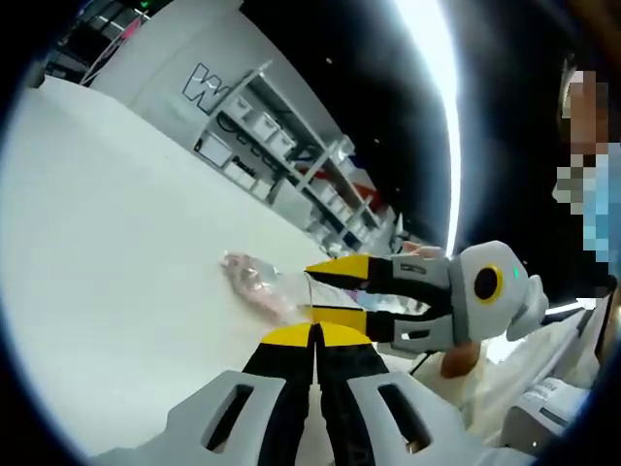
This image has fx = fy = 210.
The camera's distance to the point at (188, 357) comes out to 0.08 m.
The camera's distance to the point at (375, 81) comes out to 2.11 m.
The camera's distance to the point at (229, 76) comes out to 2.08 m.
The camera's distance to the point at (337, 174) comes out to 3.41 m.
The camera's distance to the point at (290, 95) comes out to 2.83 m.
The camera's distance to the point at (487, 199) comes out to 2.42 m.
The point at (229, 76) lies at a distance from the point at (375, 81) of about 2.02 m.
